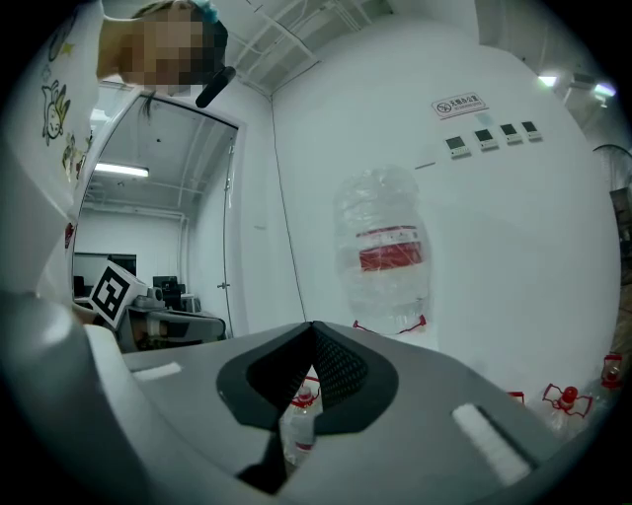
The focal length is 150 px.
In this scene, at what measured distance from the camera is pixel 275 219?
1.004m

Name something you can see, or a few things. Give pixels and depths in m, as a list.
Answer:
- bottle (384,251): 0.338 m

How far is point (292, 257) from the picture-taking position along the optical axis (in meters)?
0.878

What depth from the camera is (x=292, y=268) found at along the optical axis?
874 millimetres

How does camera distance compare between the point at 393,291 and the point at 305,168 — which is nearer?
the point at 393,291

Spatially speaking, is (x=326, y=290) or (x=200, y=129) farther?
(x=200, y=129)

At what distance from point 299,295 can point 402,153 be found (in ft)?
2.847

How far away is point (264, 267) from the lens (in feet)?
3.241

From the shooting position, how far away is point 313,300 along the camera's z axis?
0.767m

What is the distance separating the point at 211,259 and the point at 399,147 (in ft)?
8.603

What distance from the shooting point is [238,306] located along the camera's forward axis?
81.9cm

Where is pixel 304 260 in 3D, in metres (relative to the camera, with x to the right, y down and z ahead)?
(-0.057, 0.060, 0.818)

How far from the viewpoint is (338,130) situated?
71.4cm

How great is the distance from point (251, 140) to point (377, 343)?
1.497m

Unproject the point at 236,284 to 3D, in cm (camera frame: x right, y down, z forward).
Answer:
(-47.8, 21.1, 84.0)

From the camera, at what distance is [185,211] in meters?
3.308

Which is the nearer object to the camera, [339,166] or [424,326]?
[424,326]

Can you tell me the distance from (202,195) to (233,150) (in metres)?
2.879
